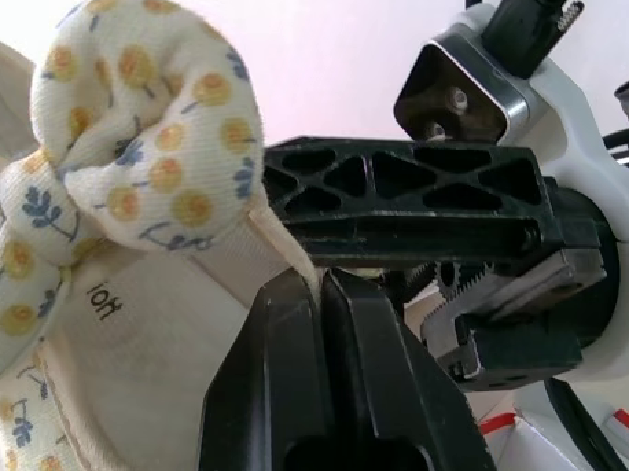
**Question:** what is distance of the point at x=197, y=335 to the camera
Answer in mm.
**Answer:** 114

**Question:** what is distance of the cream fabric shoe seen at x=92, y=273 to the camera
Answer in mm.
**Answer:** 89

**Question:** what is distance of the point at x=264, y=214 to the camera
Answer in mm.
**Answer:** 86

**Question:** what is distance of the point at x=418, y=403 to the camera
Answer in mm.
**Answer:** 63

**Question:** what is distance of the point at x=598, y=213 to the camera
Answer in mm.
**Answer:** 133

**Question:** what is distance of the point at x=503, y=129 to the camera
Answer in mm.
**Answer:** 141

